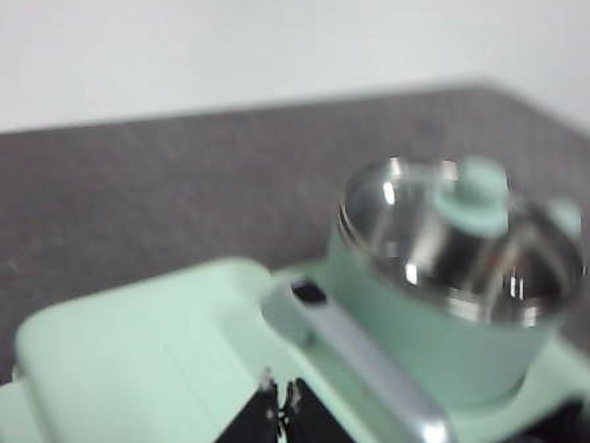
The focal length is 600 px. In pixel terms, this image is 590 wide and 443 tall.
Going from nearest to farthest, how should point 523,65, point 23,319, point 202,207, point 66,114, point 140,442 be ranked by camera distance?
point 140,442
point 23,319
point 202,207
point 66,114
point 523,65

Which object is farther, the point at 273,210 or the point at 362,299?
the point at 273,210

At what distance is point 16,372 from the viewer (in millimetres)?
315

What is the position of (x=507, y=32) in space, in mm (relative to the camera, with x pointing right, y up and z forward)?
(376, 334, 1094)

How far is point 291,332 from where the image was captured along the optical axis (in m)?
0.344

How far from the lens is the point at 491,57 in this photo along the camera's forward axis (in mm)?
1111

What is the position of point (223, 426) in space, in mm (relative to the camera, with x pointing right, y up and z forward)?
(-36, -104, 297)

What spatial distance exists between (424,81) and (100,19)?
1.889 feet

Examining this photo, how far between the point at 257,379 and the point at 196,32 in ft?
1.709

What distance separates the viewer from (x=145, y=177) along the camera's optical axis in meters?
0.637

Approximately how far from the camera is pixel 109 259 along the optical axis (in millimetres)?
519

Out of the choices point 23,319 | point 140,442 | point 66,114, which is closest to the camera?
point 140,442

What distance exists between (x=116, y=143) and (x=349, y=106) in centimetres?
36.7

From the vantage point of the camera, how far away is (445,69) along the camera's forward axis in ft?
3.460

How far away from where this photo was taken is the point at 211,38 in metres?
0.746

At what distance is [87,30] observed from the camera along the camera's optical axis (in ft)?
2.134

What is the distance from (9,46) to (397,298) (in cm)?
49.4

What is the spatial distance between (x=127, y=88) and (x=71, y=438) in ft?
1.700

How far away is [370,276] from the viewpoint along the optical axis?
0.347 m

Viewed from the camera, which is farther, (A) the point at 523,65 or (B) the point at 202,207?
(A) the point at 523,65

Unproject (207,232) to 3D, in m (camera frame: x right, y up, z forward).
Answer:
(-0.085, -0.011, 0.577)

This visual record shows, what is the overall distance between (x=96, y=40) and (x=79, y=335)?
433mm

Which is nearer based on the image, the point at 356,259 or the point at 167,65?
the point at 356,259
